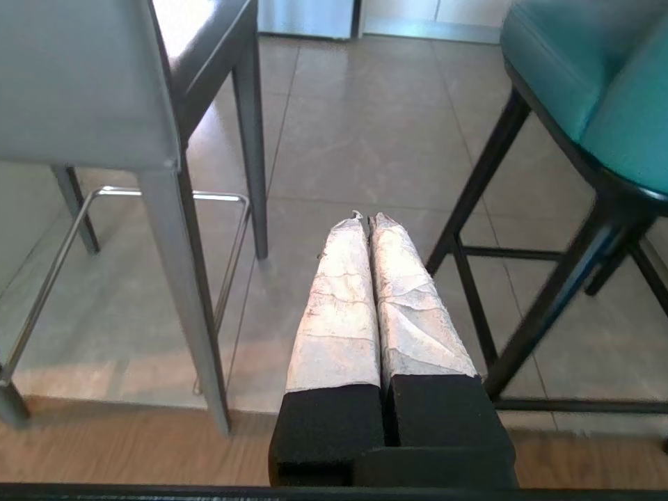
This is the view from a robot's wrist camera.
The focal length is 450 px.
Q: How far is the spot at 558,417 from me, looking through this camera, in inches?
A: 32.9 in
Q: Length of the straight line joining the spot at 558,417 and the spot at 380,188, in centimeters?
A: 72.3 cm
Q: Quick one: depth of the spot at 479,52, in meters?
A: 2.029 m
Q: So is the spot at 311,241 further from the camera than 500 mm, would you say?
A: Yes
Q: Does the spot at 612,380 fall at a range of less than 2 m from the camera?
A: Yes
